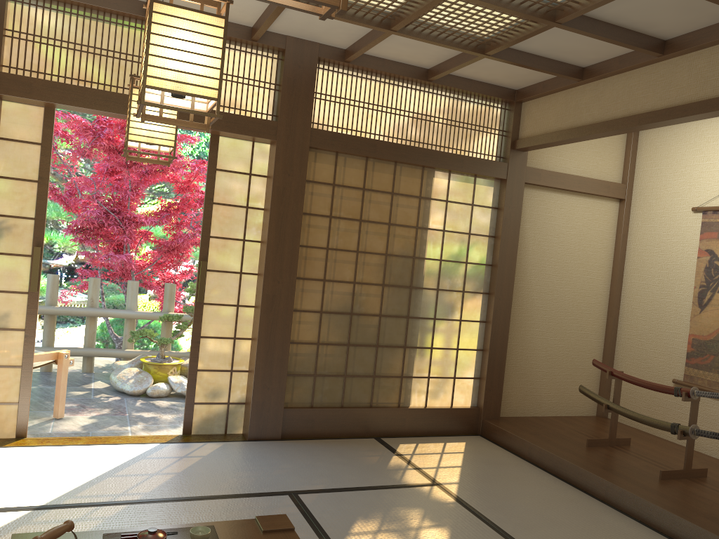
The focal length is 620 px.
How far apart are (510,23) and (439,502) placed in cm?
295

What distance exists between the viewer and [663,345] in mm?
5449

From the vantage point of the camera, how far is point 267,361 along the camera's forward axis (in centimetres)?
463

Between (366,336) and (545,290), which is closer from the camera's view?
(366,336)

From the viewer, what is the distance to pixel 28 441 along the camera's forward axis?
13.6 ft

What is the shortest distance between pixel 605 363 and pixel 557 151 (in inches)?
81.2

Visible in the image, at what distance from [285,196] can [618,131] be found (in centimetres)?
240

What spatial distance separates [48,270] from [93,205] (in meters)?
3.24

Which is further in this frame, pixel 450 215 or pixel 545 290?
pixel 545 290

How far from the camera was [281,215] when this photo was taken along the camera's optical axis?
461cm

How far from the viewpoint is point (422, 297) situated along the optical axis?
521 centimetres

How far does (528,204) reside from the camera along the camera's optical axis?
218 inches

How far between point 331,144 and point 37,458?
2.90 metres

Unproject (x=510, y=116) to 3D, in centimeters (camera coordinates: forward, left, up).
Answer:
(539, -130, 132)

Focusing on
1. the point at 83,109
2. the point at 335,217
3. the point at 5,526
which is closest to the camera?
the point at 5,526

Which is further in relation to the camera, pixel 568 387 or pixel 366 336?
pixel 568 387

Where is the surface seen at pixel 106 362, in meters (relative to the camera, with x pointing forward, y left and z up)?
(7.79, 3.17, -1.16)

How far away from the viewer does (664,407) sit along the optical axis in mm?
5391

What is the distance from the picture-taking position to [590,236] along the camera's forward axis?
5.84 m

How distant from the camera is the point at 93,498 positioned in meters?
3.35

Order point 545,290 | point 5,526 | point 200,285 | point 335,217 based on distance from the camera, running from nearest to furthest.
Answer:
point 5,526 → point 200,285 → point 335,217 → point 545,290

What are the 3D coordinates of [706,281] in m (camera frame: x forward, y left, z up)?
(5.10, -2.84, -0.09)

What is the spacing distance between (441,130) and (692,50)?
6.39 ft
